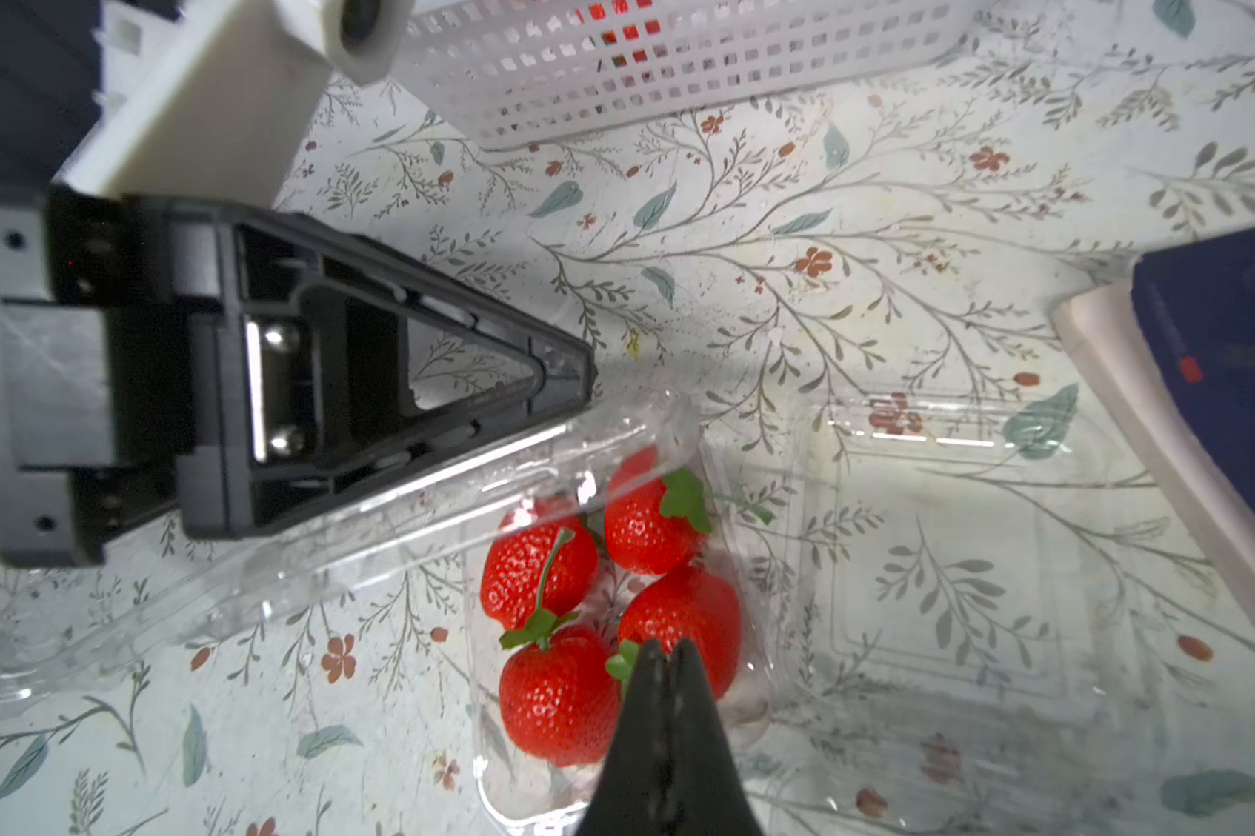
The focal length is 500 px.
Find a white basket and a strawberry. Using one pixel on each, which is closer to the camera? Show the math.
White basket: at (556, 42), depth ≈ 23.1 cm
Strawberry: at (689, 606), depth ≈ 15.9 cm
Compare the depths: 15.9 < 23.1
Closer: strawberry
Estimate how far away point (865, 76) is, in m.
0.268
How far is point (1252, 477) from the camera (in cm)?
14.2
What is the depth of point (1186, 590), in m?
0.155
